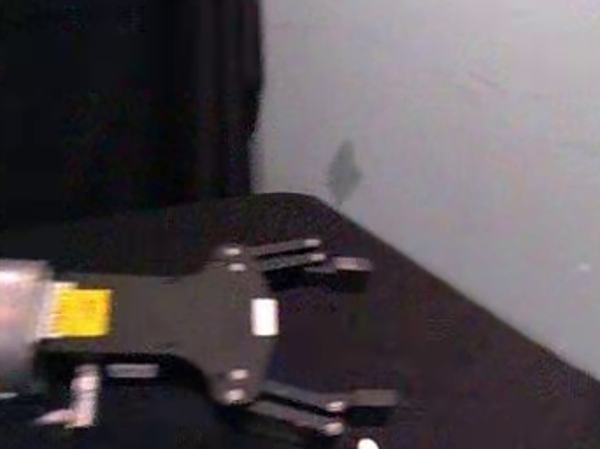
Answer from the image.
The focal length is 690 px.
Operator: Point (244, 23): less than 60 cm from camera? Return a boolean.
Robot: False
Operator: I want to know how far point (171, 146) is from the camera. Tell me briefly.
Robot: I'd estimate 93.0 cm.
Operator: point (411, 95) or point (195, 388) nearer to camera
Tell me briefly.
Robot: Point (195, 388) is closer.
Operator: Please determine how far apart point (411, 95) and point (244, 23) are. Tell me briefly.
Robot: roughly 31.4 cm
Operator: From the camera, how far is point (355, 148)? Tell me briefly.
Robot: The depth is 73.2 cm.
